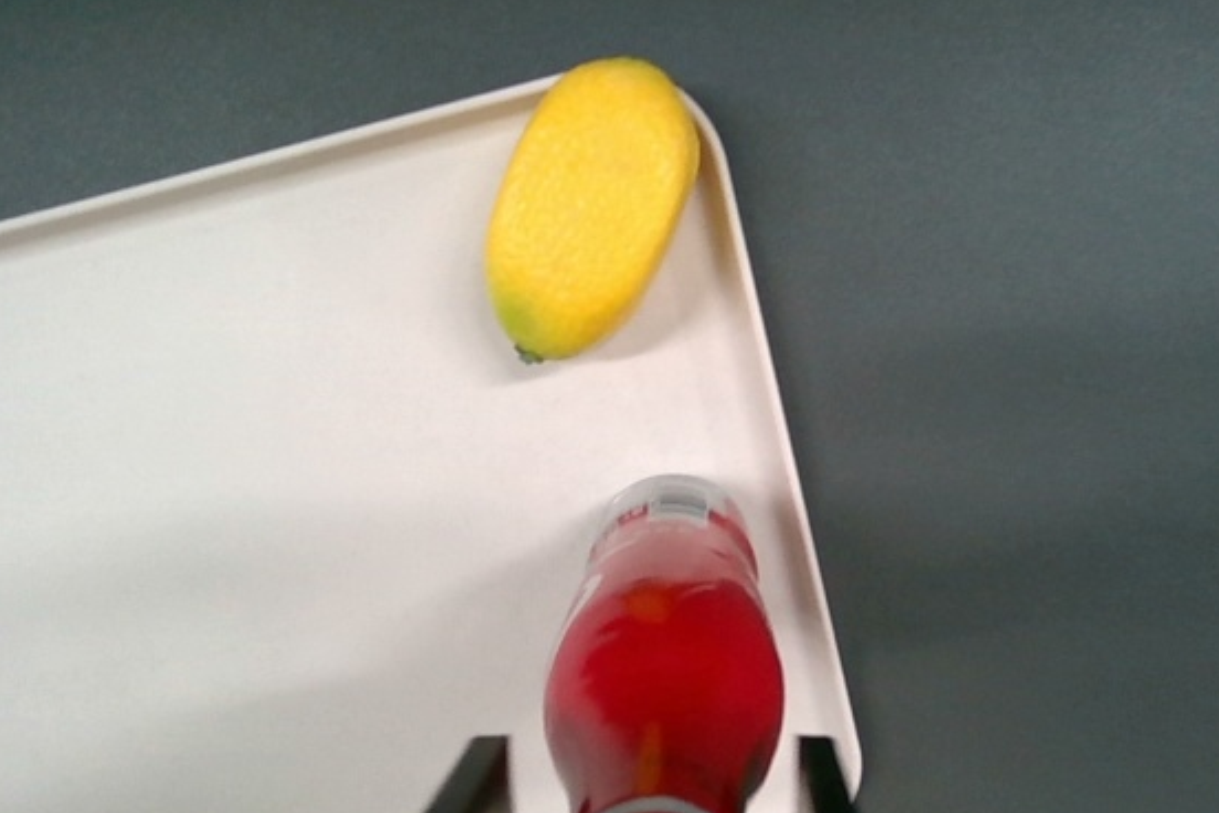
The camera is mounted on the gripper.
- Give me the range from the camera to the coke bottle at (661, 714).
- 15.4cm
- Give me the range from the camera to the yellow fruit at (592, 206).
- 22.3cm
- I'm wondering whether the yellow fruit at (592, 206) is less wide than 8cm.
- Yep
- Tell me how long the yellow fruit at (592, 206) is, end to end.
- 8.8cm
